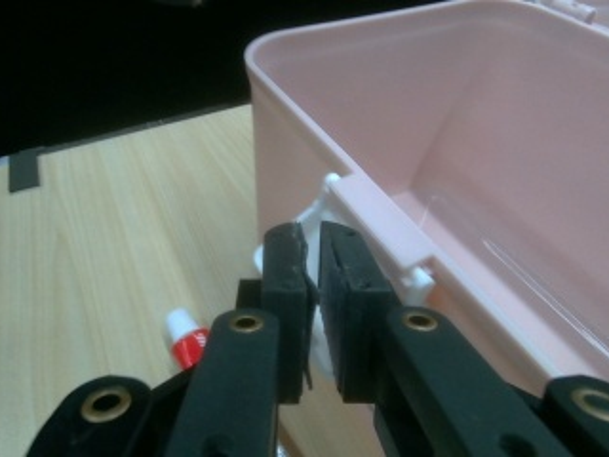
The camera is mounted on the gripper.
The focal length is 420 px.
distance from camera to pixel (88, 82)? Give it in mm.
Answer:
431 mm.
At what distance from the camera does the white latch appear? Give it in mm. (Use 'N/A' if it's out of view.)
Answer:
101 mm.
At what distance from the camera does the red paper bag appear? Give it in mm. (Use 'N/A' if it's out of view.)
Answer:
N/A
